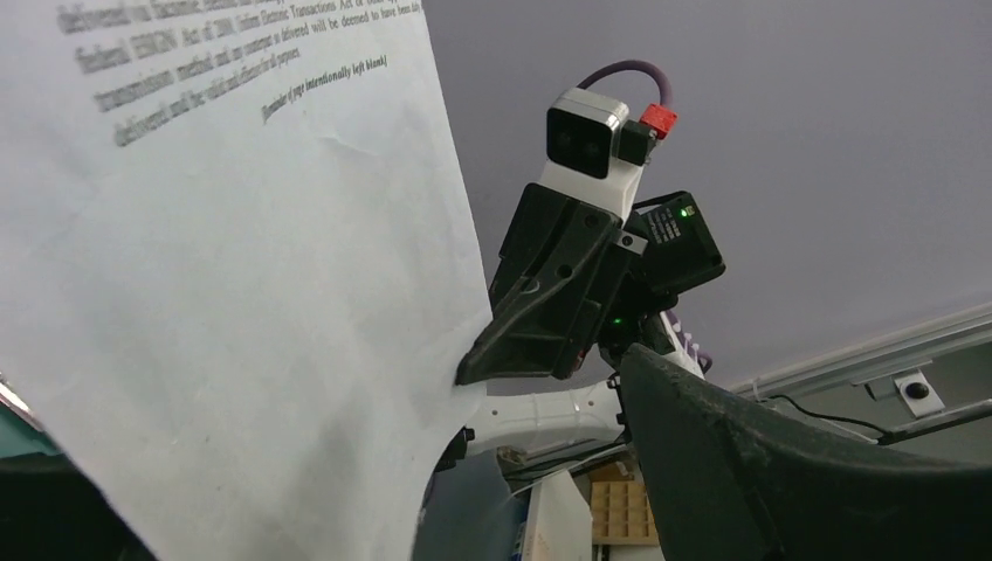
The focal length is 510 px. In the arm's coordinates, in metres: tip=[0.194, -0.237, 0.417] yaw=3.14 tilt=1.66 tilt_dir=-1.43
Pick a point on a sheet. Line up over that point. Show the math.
Sheet: pixel (301, 122)
Spot straight below the gripper: (369, 394)
Offset right in the picture ≈ -0.074 m
Offset up in the picture ≈ 0.024 m
Picture right, in the arm's axes = (cos(yaw), sin(yaw)) = (cos(3.14), sin(3.14)) = (-1.000, 0.002)
Picture up, in the arm's axes = (-sin(yaw), cos(yaw)) = (-0.002, -1.000)
Move = offset right * picture right + offset up * picture up = -0.074 * (-1.000, 0.002) + 0.024 * (-0.002, -1.000) = (0.074, -0.024) m
Goal = tip + move = (0.194, -0.237) + (0.074, -0.024) = (0.268, -0.261) m
Length of the move = sqrt(0.074^2 + (-0.024)^2) = 0.078 m
Lined up to begin with (within 0.02 m)? 0.078 >= 0.02, so no
